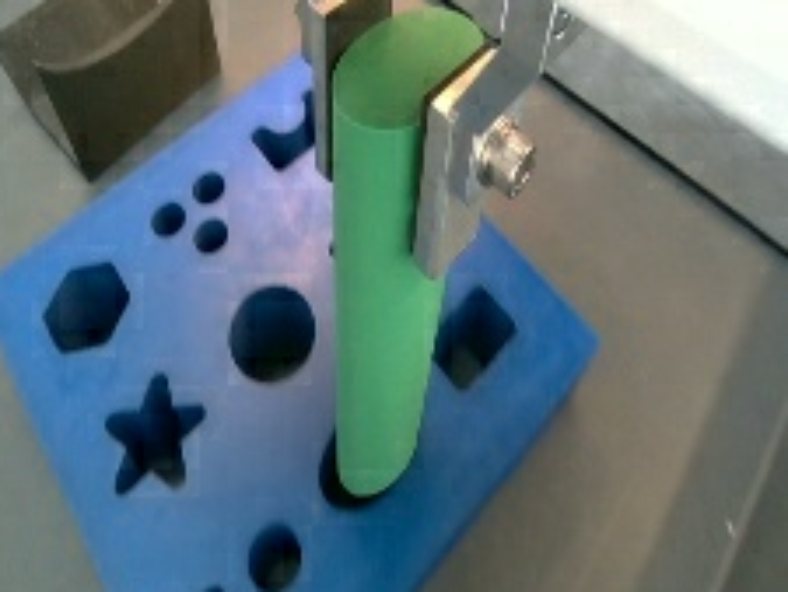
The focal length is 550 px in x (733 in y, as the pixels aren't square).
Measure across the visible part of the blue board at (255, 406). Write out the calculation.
True size ≈ 23.2 cm
Edges: (71, 221), (425, 576)
Apparent size = √((425 − 71)² + (576 − 221)²) = 501 px
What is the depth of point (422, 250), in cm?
13.0
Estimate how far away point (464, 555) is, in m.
0.279
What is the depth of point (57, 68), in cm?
32.6
